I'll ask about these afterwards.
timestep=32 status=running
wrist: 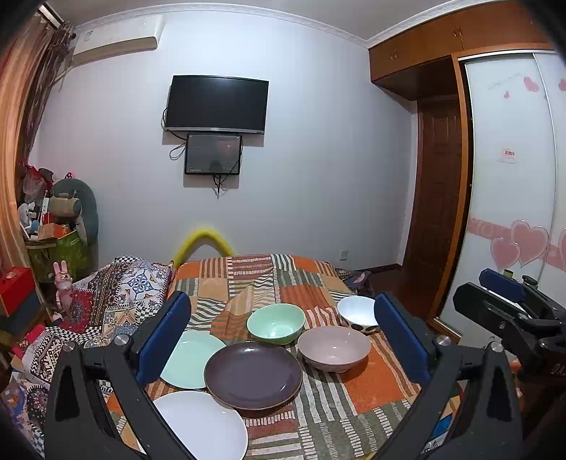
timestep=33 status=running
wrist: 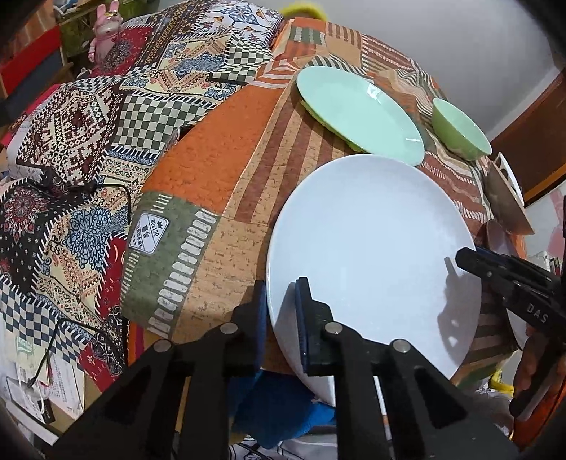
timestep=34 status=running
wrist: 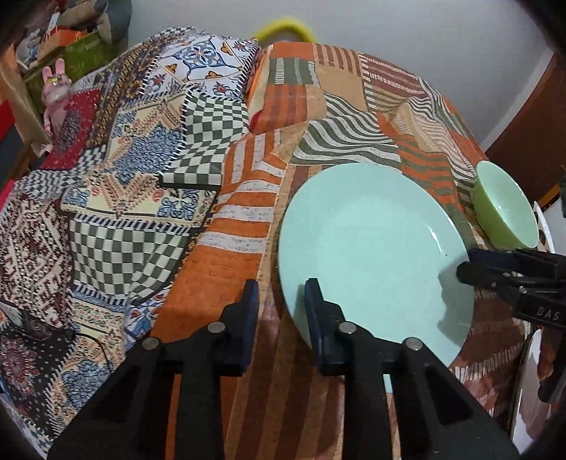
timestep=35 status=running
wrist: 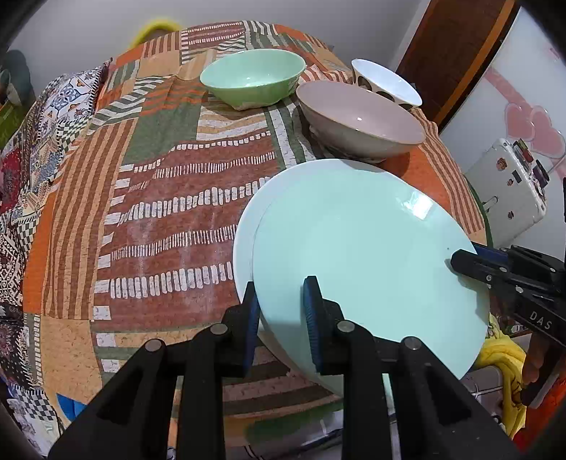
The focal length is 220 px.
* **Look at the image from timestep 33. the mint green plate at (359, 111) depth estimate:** 24.1 centimetres
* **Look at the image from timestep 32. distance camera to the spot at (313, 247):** 194.9 centimetres
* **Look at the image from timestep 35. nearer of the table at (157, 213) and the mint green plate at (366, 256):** the mint green plate
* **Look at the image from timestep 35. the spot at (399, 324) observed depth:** 12.3 centimetres
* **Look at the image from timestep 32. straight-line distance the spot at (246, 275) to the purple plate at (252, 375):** 54.6 centimetres
